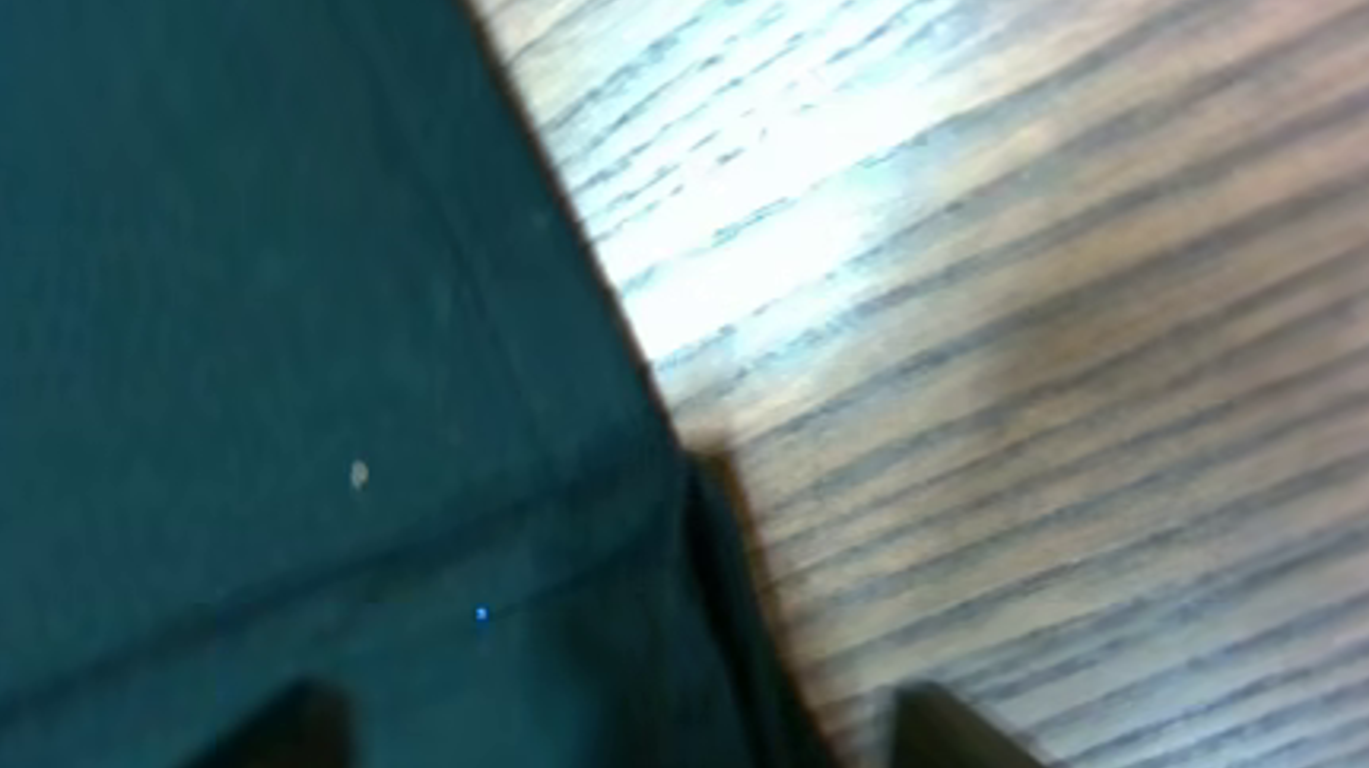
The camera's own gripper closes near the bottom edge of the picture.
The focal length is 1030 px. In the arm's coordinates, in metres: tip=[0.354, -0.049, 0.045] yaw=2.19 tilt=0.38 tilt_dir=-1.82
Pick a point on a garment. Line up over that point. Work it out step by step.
Garment: at (131, 407)
Going straight down, the gripper lands at: (709, 554)
Error right in the image ≈ -0.097 m
Error up in the image ≈ 0.016 m
Image right, in the arm's axes = (cos(yaw), sin(yaw)) = (cos(2.19), sin(2.19)) = (-0.580, 0.814)
Image up, in the arm's axes = (-sin(yaw), cos(yaw)) = (-0.814, -0.580)
Move = error right × image right + error up × image up = -0.097 × (-0.580, 0.814) + 0.016 × (-0.814, -0.580) = (0.043, -0.088) m
Goal = tip + move = (0.354, -0.049) + (0.043, -0.088) = (0.397, -0.137) m
Length of the move = √(0.043² + (-0.088)²) = 0.098 m
Lined up to begin with (within 0.02 m)? 0.098 ≥ 0.02, so no
